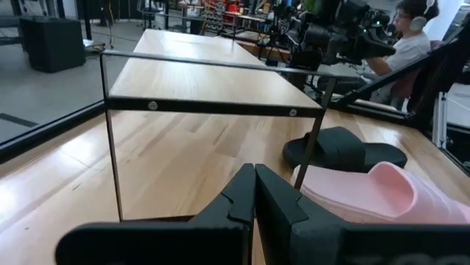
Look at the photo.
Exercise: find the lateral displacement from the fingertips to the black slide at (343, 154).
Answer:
16.3 cm to the right
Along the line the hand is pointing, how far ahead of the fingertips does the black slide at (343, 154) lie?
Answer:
around 25.7 cm
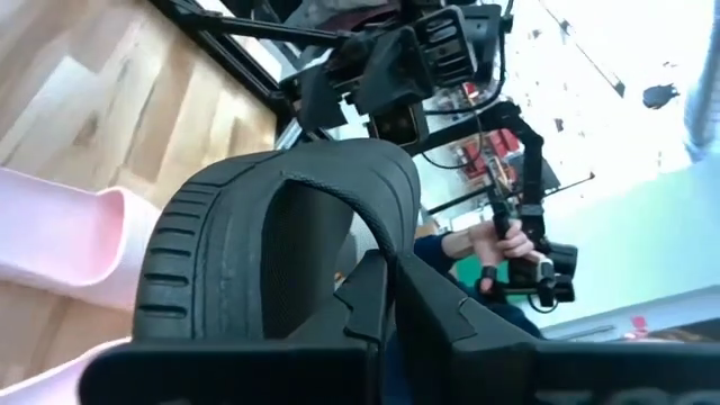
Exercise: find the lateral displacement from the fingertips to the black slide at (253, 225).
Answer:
4.2 cm to the left
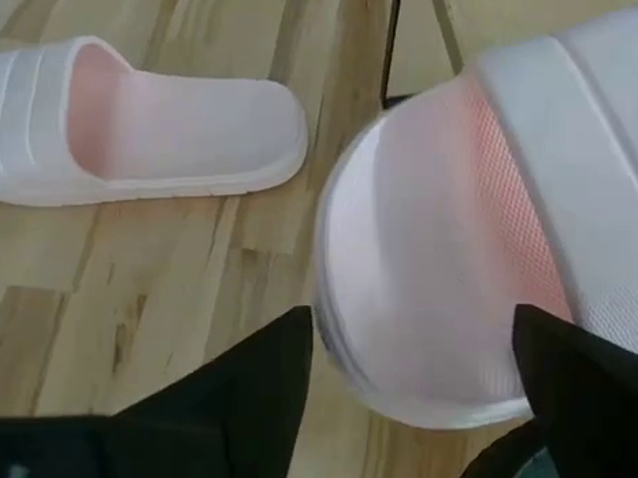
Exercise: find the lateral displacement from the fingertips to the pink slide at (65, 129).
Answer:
18.9 cm to the left
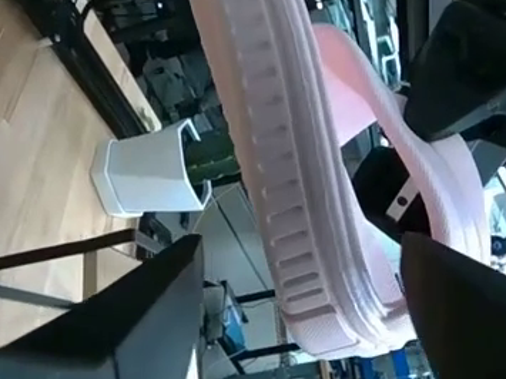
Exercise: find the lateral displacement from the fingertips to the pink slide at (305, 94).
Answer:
0.1 cm to the left
